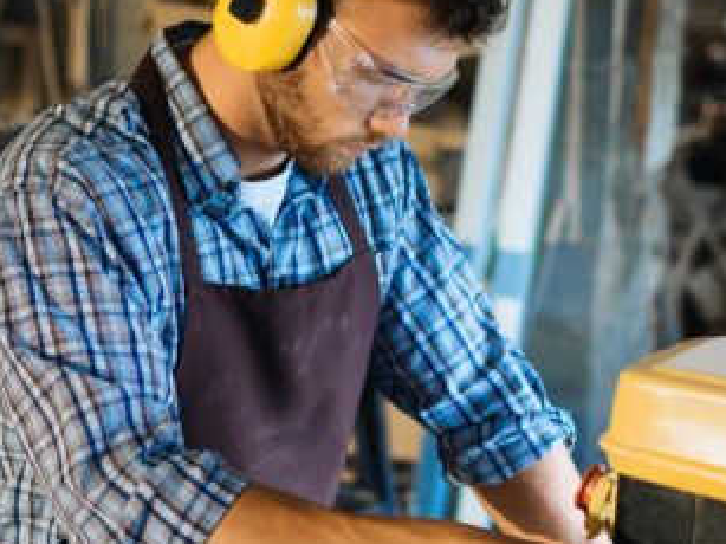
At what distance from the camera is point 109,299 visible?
143cm

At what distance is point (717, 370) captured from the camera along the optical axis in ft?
4.13

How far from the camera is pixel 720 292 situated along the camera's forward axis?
559 centimetres

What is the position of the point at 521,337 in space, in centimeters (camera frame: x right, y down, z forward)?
(36, 15, 363)

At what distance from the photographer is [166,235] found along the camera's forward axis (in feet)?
5.07

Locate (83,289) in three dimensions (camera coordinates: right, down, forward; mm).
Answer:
(-253, 16, 1420)

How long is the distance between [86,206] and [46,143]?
0.32 feet

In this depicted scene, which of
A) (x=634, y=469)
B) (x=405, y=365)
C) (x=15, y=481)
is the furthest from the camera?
(x=405, y=365)

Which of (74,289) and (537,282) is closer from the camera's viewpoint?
(74,289)

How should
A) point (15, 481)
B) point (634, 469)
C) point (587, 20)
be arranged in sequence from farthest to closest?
point (587, 20) > point (15, 481) > point (634, 469)

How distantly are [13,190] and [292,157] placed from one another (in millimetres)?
315

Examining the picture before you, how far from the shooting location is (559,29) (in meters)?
3.37

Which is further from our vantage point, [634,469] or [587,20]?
[587,20]

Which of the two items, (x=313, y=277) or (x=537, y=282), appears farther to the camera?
(x=537, y=282)

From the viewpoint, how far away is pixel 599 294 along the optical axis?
3.69 meters

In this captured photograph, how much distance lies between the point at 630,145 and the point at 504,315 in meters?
0.59

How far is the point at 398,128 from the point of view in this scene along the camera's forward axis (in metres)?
1.58

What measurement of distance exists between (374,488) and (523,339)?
49cm

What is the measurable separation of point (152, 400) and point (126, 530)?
0.44ft

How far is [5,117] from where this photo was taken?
433cm

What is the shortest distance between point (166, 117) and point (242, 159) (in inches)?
3.5

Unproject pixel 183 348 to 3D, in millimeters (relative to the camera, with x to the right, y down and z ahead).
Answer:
(-180, 77, 1575)

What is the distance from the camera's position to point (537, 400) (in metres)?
1.86
